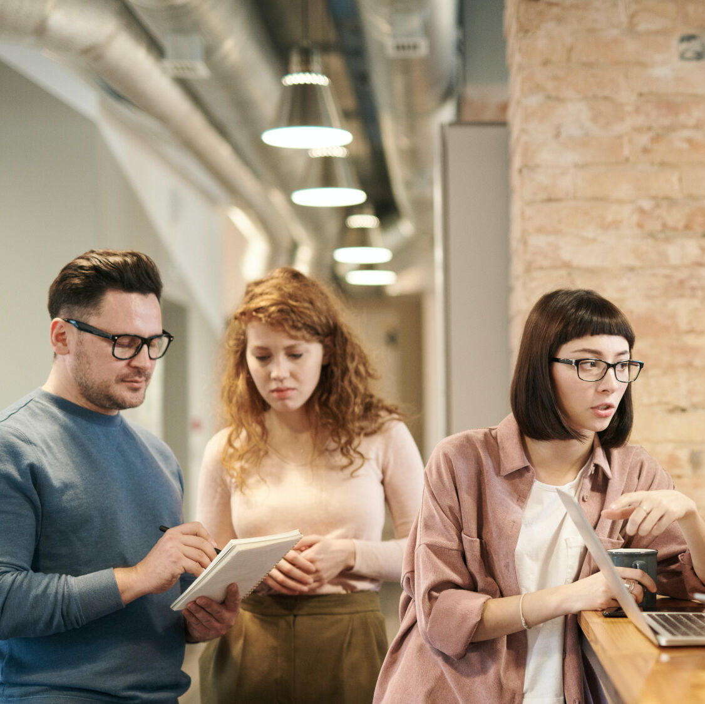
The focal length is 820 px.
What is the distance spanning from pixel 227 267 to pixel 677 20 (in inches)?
256

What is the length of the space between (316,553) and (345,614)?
0.21 metres

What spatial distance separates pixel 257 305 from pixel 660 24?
1600 mm

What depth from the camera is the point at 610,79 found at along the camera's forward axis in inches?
103

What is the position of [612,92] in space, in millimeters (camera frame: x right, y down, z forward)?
(829, -826, 2619)

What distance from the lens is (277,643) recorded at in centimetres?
211

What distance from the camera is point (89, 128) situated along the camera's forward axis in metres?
4.84

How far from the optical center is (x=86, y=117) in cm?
482

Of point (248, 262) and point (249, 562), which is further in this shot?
point (248, 262)

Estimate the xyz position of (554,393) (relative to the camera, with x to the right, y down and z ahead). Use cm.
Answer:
(42, 9, 170)

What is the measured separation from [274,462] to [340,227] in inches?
283

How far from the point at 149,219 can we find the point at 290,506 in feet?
14.3

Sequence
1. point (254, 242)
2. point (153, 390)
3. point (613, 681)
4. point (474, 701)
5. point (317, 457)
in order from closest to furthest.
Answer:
point (613, 681) < point (474, 701) < point (317, 457) < point (153, 390) < point (254, 242)

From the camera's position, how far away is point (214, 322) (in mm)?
8000

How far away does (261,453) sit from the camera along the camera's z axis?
223 centimetres

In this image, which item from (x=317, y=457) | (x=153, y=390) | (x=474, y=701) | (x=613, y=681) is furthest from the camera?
(x=153, y=390)

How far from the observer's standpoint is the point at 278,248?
811 cm

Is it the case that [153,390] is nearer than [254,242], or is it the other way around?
[153,390]

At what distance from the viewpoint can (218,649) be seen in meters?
2.21

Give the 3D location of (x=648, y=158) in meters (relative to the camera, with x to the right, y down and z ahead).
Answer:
(0.94, -0.61, 2.61)

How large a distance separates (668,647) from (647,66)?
76.7 inches

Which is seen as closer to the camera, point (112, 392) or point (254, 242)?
point (112, 392)

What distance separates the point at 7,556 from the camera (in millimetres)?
1572
